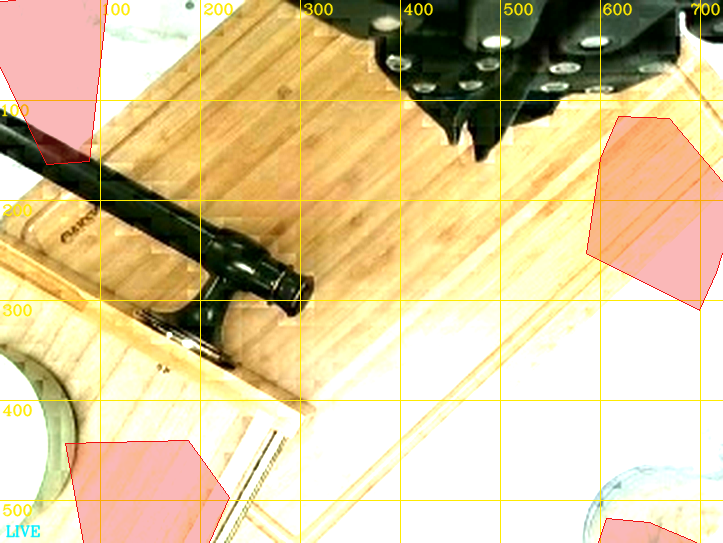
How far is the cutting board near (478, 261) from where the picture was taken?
435 mm

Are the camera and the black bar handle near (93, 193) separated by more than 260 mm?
Yes

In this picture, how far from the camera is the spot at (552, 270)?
436 mm

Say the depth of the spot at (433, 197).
441 mm

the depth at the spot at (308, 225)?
437 mm

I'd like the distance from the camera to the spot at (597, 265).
437 mm

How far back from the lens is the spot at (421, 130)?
447 mm

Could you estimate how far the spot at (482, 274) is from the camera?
434 mm

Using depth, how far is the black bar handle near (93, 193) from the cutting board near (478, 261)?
228 mm

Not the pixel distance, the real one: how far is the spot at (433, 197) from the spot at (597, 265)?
109 mm

